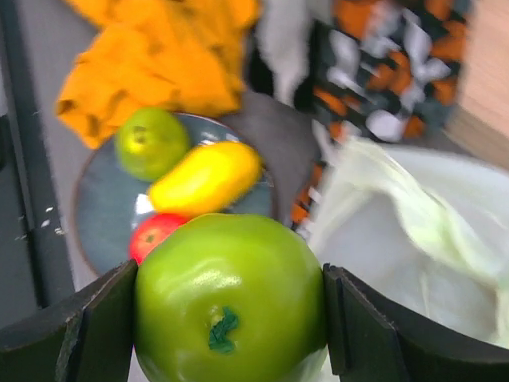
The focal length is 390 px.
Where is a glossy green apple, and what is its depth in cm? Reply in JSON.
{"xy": [232, 336], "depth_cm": 12.0}
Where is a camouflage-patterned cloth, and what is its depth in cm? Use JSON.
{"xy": [387, 76], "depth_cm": 41.0}
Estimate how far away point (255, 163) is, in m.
0.398
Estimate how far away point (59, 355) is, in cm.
8.1
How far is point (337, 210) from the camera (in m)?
0.292
